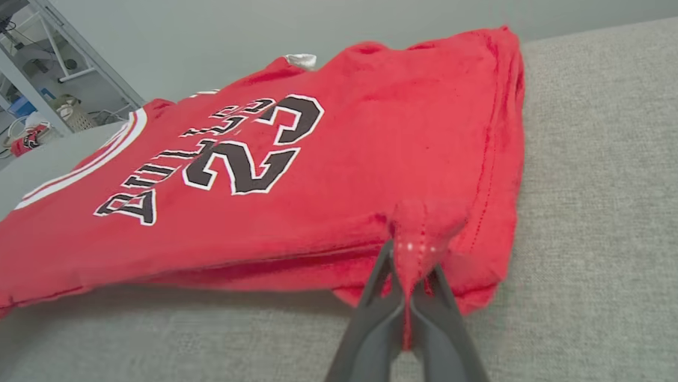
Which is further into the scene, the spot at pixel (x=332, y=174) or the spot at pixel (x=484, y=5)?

the spot at pixel (x=484, y=5)

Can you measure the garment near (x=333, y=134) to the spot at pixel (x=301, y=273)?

10.6 cm

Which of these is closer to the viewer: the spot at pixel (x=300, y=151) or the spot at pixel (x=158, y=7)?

the spot at pixel (x=300, y=151)

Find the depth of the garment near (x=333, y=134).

23.7 cm

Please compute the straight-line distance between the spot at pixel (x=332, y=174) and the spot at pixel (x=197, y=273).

8.5 cm

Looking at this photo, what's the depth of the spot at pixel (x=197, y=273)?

19.2 cm

